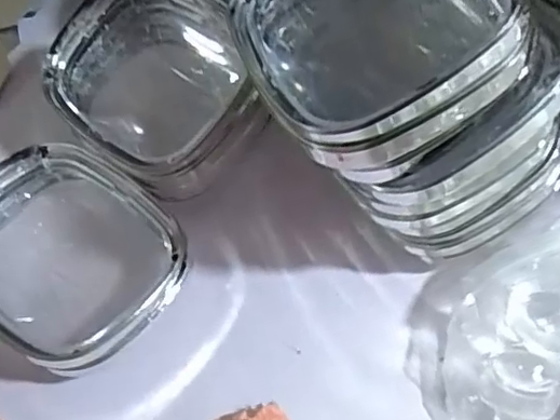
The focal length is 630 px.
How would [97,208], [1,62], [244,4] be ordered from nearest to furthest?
[244,4]
[97,208]
[1,62]

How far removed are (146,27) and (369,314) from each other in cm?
21.8

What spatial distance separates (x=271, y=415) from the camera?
0.29 m

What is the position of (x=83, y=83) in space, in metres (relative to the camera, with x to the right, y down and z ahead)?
(-0.118, -0.075, 0.373)

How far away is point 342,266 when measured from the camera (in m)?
0.35

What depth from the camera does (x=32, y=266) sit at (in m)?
0.34

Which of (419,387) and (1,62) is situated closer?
(419,387)

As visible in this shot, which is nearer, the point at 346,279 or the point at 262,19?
the point at 262,19

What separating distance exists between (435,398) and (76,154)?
22.6cm

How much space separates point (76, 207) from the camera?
0.36 m

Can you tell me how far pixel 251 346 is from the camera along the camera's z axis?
0.33 metres

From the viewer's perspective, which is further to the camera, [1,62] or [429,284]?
[1,62]

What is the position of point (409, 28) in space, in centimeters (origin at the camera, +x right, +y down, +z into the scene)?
(6.2, -8.8, 31.2)

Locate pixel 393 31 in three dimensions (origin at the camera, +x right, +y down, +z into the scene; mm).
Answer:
(55, -87, 313)

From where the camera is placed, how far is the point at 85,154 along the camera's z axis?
339 mm

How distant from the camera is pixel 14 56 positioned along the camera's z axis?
17.20 inches

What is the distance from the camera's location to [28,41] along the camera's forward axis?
44.8 cm

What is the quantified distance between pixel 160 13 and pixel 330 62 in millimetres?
124

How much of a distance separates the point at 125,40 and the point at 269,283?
0.17 m

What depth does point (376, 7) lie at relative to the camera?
309 mm

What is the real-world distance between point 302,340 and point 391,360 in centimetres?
4.6

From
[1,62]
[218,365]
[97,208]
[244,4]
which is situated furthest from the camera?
[1,62]
